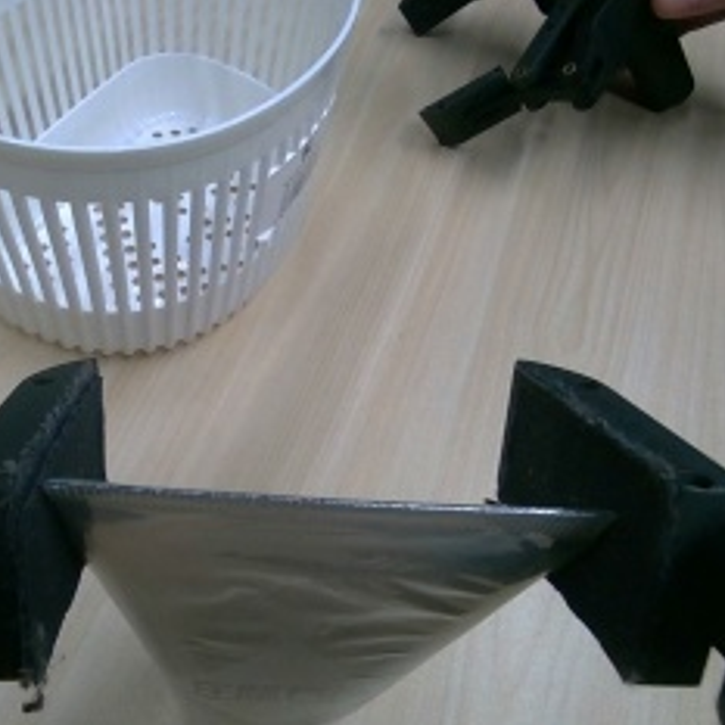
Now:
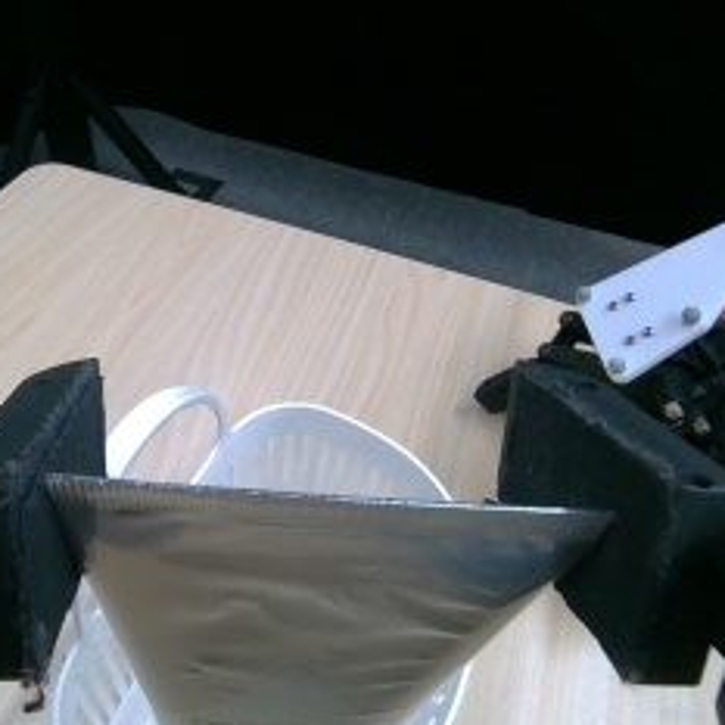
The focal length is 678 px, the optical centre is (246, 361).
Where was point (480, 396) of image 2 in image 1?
[405, 8]
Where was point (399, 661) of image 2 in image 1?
on the gripper
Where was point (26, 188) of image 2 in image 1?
out of view
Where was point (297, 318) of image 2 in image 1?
out of view
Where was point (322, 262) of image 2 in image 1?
out of view
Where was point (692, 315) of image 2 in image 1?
out of view
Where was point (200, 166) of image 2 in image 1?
out of view
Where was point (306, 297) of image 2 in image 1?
out of view
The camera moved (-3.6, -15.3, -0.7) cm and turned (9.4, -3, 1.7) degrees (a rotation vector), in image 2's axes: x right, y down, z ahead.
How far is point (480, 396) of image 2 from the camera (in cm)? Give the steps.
Same point in image 1: (405, 8)
Lens distortion: small
With the camera's turn undone = (405, 8) rotated by (-9.4, 3, -1.7) degrees = (422, 131)
Shift in y = 131 - 396 = -265 px
Pixels from centre = 131 - 361 = -230 px
Depth = (focal length * move down - pixels from centre * move ahead) / shift = (678 * (-15.3) - (-230) * (-0.7)) / (-265) = (-10373.4 - 161) / (-265) = -10534.4 / (-265) = 39.8 cm
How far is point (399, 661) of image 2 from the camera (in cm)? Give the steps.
Same point in image 1: it moves with the camera, so can't triangulate
Depth ~ 8.3 cm
